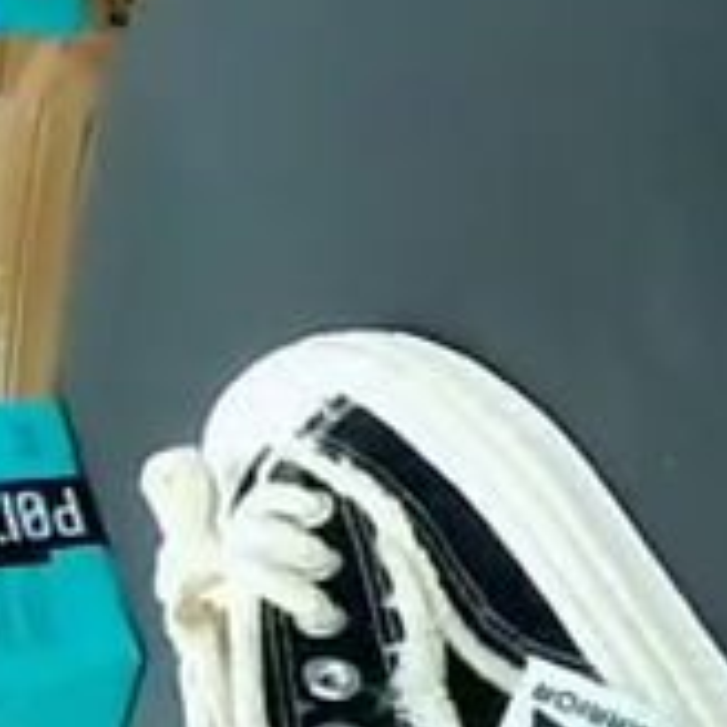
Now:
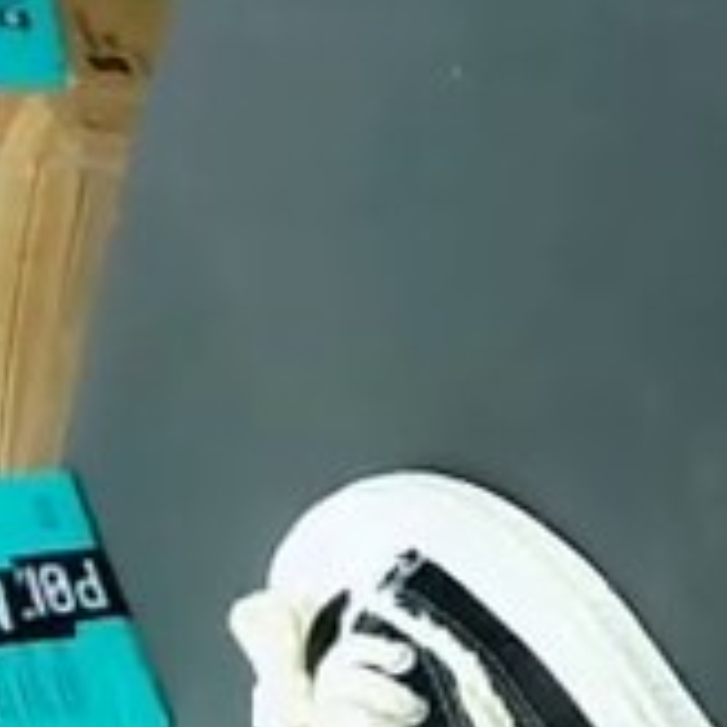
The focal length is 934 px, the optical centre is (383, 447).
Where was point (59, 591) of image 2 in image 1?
[35, 518]
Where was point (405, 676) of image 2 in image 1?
[320, 527]
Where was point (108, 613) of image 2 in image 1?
[85, 541]
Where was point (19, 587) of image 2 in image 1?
out of view
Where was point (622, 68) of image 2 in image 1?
out of view
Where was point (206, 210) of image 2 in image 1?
[180, 106]
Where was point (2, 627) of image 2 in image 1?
out of view
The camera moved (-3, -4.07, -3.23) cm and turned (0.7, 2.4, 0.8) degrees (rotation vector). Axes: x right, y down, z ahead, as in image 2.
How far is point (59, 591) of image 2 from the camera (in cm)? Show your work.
In image 1: (35, 518)
Lens distortion: too large to triangulate
Estimated depth ~ 58.2 cm
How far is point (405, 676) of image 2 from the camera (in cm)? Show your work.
In image 1: (320, 527)
Lens distortion: small
Corrected for the turn = (320, 527) rotated by (-0.7, -2.4, -0.8) degrees = (282, 540)
Parallax in y = 540 - 676 = -136 px
Pixels from centre = 540 - 447 = 93 px
Depth = (focal length * move down - pixels from centre * move ahead) / parallax = (934 * (-4.07) - 93 * (-3.23)) / (-136) = (-3801.38 - (-300.39)) / (-136) = -3500.99 / (-136) = 25.7 cm
